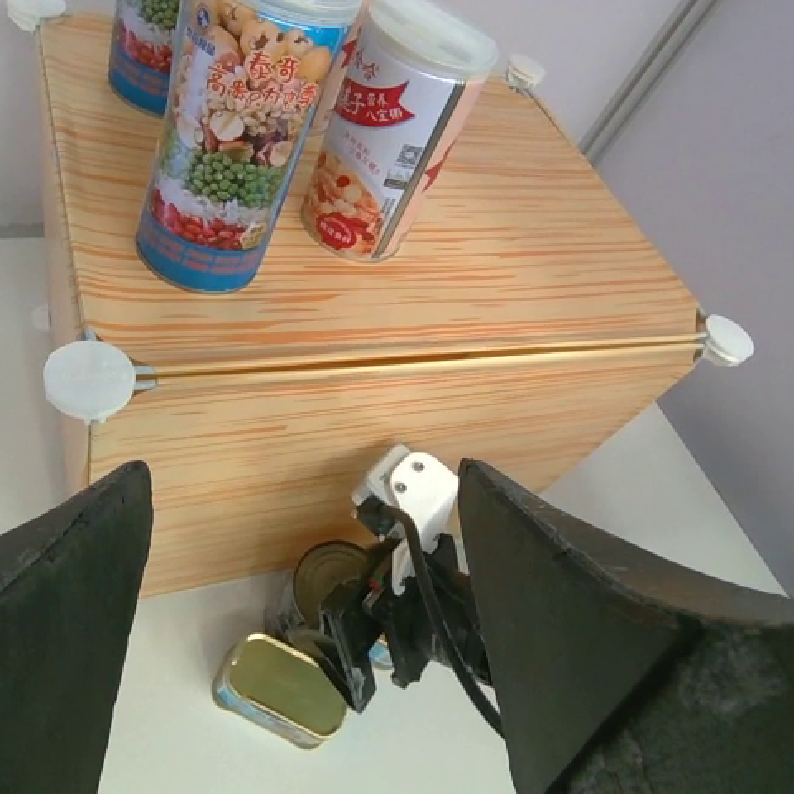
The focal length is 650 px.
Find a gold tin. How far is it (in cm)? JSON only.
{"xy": [272, 685], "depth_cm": 47.8}
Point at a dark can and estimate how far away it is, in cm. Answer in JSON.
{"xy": [139, 32], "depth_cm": 35.7}
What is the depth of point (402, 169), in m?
0.325
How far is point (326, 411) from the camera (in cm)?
34.4
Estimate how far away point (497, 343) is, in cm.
35.4
